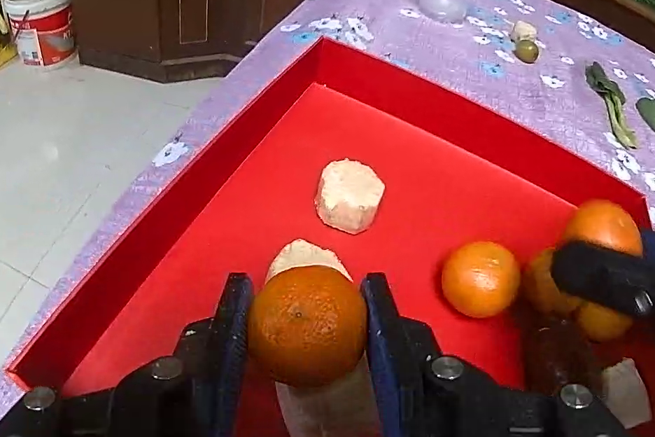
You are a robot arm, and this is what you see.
If they were matching objects, which would take up more pixels in this wrist-camera shot, the pale cut cylinder chunk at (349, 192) or the small green fruit at (527, 50)?
Answer: The pale cut cylinder chunk.
If the shallow red cardboard tray at (466, 173) were pushed to the right in the image, would it end up nearer the photo's centre?
Answer: No.
Counting items across the picture from one side, which side, left or right, should you count from for the pale cut cylinder chunk to be counted after the small green fruit at (527, 50)?
Answer: Right.
Horizontally speaking, is the small green fruit at (527, 50) between the pale cut cylinder chunk and the left edge of the image?
Answer: No.
If the photo were rotated 90 degrees clockwise, which would be further left: the small green fruit at (527, 50) or the pale cut cylinder chunk?
Answer: The pale cut cylinder chunk.
If the lens is focused on the small green fruit at (527, 50), should I tell the photographer to turn the focus nearer or farther to sharpen the pale cut cylinder chunk?
Answer: Nearer.
